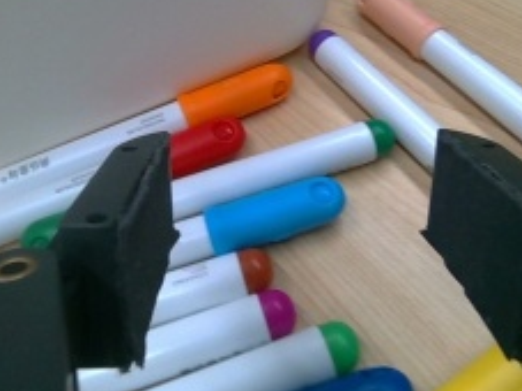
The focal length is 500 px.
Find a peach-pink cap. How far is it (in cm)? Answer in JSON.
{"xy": [387, 8], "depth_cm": 22.3}
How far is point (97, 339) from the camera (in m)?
0.072
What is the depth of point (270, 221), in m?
0.163
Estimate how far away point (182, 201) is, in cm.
17.0
